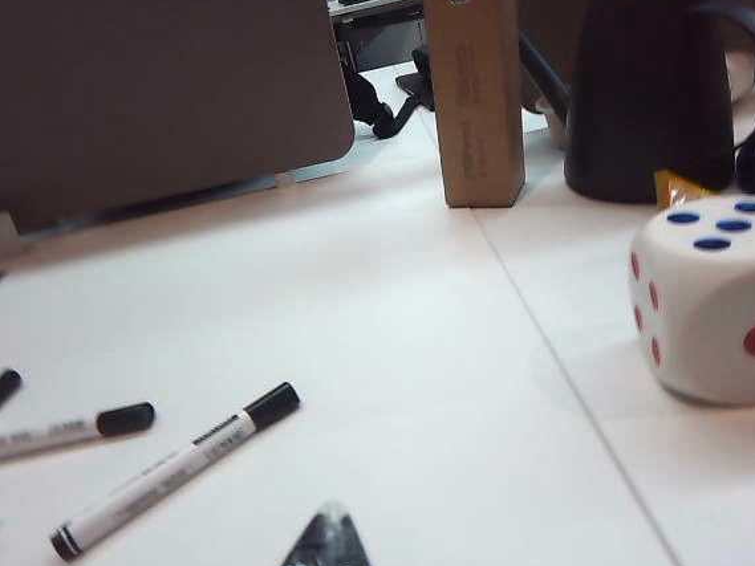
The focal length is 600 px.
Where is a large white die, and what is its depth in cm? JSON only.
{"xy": [718, 297], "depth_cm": 27.2}
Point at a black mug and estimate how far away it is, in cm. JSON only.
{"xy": [652, 85], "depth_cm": 49.7}
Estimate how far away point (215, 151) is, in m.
0.74
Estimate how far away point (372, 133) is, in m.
0.94
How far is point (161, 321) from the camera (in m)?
0.52
